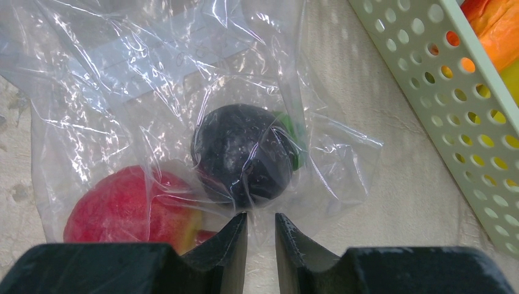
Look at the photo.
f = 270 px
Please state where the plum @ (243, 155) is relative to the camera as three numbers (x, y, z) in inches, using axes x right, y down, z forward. -0.4, 0.1, 5.6
